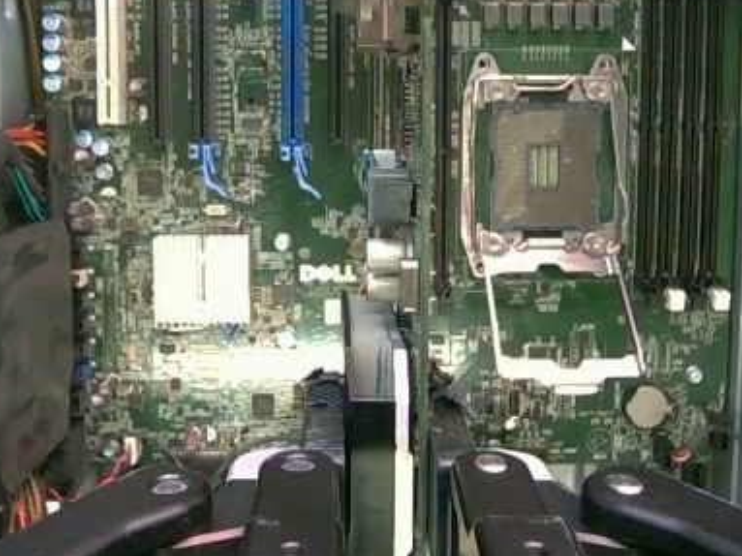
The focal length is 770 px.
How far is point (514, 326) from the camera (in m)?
0.358
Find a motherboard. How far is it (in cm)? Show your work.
Location: (237, 113)
Opposite edges: (76, 133), (735, 133)
Span in the image = 735 - 76 = 659 px
Physical span ≈ 30.2 cm
Distance from the camera = focal length × physical span / span in the image = 770 × 30.2 / 659 = 35.3 cm
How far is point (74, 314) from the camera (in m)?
0.355
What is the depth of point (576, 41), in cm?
34.8
